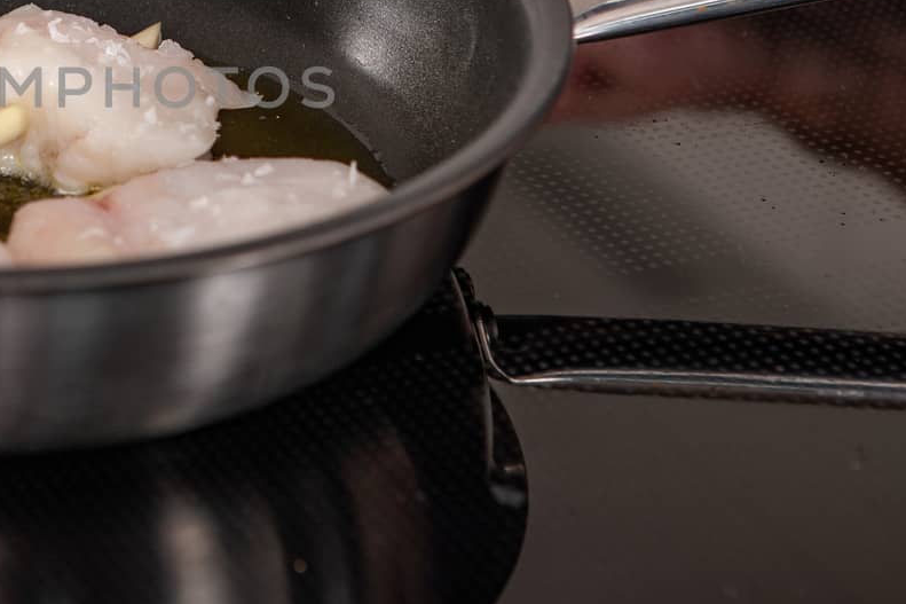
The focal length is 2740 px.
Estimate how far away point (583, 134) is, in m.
0.707
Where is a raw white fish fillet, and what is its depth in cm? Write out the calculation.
Pixel: (188, 210)
Edges: (8, 243), (383, 188)
Size in the image = √((383 - 8)² + (243 - 188)²) = 379 px
True size ≈ 8.4 cm
Depth = focal length × true size / size in the image = 2740 × 8.4 / 379 = 60.7 cm
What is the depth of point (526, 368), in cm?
61.9
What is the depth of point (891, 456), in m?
0.600
